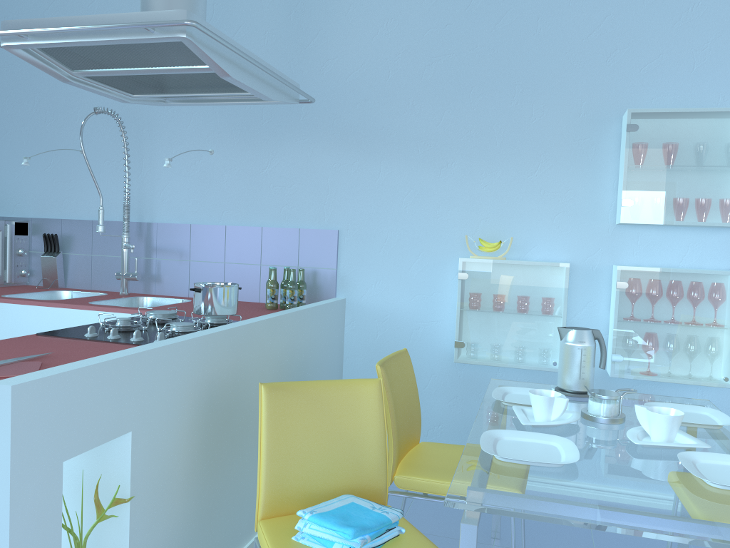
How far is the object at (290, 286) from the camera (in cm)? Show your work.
Opposite edges: (290, 268), (289, 308)
Physical span ≈ 17.7 cm
Span in pixels = √((290 − 289)² + (308 − 268)²) = 40 px
Focal length ≈ 630 px
Distance = focal length × physical span ÷ span in pixels = 630 × 17.7 ÷ 40 = 278.8 cm
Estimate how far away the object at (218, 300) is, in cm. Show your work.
Opposite edges: (189, 289), (240, 289)
Physical span ≈ 18.1 cm
Span in pixels = 240 − 189 = 51 px
Distance = focal length × physical span ÷ span in pixels = 630 × 18.1 ÷ 51 = 223.6 cm
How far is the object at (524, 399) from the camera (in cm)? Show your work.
Opposite edges: (491, 393), (565, 397)
Physical span ≈ 23.5 cm
Span in pixels = √((565 − 491)² + (397 − 393)²) = 74 px
Distance = focal length × physical span ÷ span in pixels = 630 × 23.5 ÷ 74 = 200.1 cm
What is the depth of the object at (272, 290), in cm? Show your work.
Opposite edges: (272, 266), (272, 309)
Physical span ≈ 19.3 cm
Span in pixels = 309 − 266 = 43 px
Distance = focal length × physical span ÷ span in pixels = 630 × 19.3 ÷ 43 = 282.8 cm
